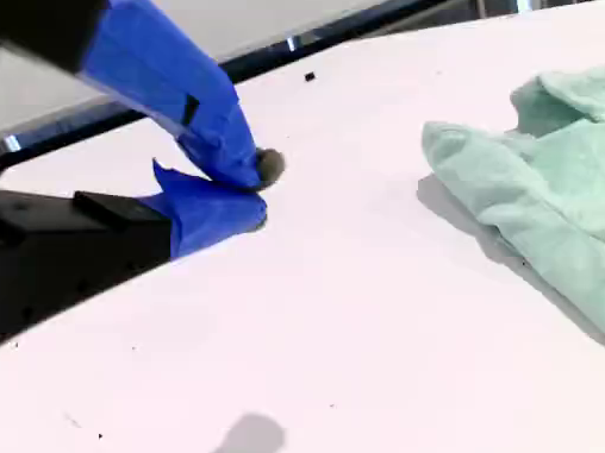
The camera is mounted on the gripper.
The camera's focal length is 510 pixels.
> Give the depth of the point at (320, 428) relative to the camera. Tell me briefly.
14.2 centimetres or so.
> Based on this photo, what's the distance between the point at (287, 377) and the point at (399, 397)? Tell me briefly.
approx 3.9 centimetres
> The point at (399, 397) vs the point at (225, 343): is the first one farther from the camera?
no
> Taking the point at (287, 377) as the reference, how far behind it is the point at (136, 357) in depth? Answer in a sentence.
The gap is 4.5 centimetres.
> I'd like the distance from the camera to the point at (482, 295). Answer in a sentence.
The point at (482, 295) sits about 17.4 centimetres away.
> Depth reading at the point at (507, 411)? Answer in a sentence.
The camera is 12.7 centimetres from the point at (507, 411).
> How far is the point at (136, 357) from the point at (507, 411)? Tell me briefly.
Just about 14.4 centimetres.
